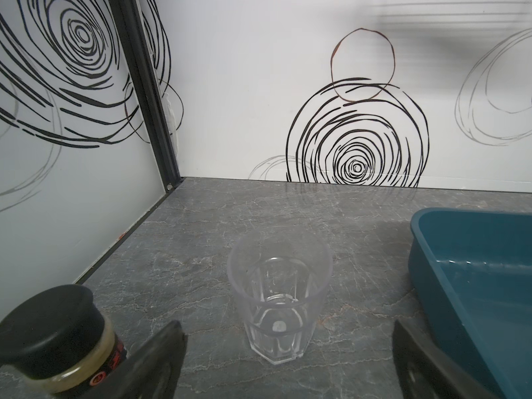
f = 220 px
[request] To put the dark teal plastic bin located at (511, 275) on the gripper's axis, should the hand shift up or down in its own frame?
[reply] Down.
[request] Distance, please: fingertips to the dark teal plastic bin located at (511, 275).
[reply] About 327 mm.
